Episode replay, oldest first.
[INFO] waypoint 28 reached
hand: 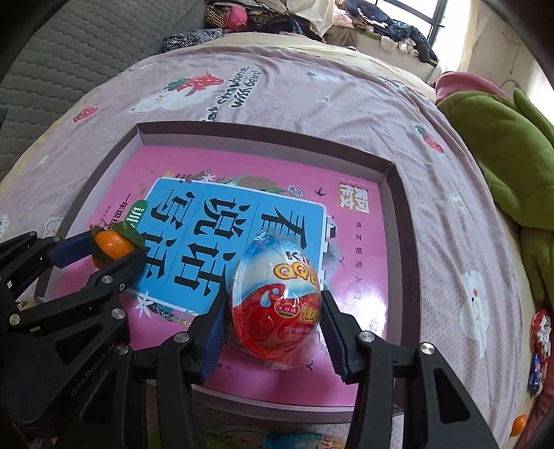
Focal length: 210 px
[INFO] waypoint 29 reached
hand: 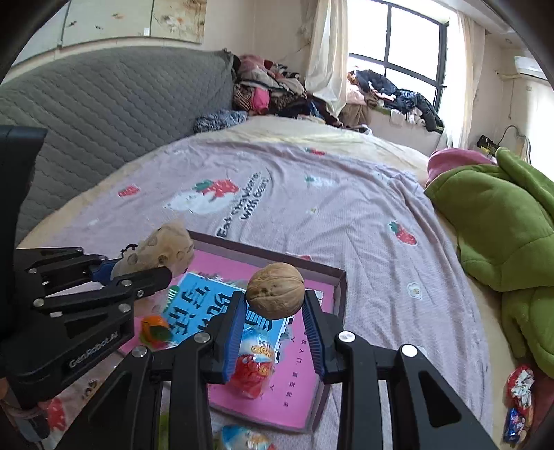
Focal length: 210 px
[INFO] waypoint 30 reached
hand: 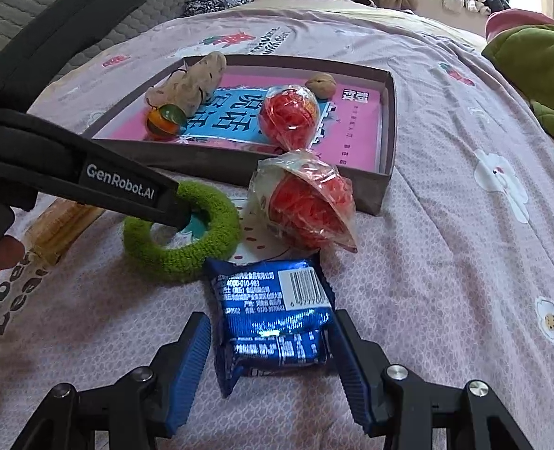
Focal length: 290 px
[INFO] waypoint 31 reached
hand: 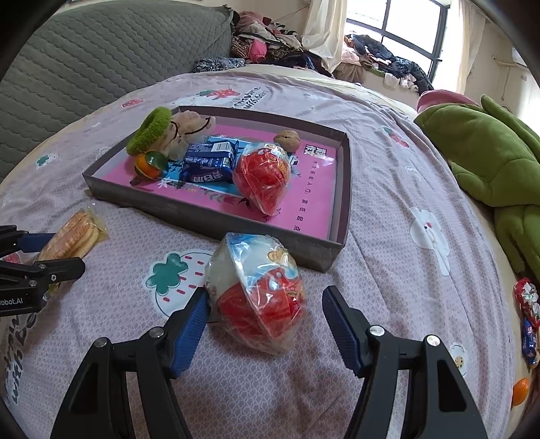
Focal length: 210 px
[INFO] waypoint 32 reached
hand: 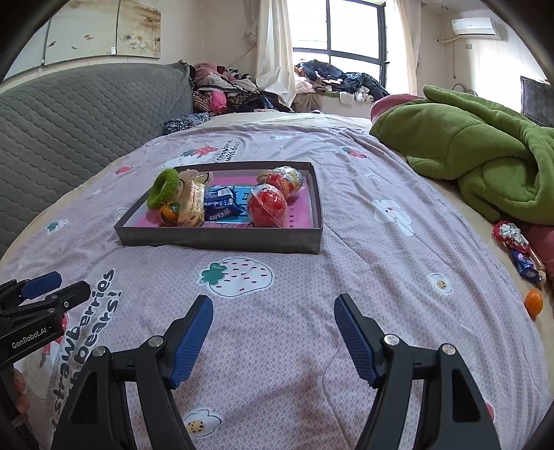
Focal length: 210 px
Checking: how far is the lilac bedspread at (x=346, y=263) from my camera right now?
Roughly 225 mm from the viewpoint.

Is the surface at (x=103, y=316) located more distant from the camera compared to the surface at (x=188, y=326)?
yes

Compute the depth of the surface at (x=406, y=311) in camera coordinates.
It's 163 mm away.

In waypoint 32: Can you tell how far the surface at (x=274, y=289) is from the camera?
201 mm from the camera.

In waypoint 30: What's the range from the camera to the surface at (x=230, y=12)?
Somewhere near 720 mm.

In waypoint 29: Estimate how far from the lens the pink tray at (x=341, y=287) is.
About 288 mm.

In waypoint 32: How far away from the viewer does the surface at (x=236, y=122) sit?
It's about 1119 mm away.

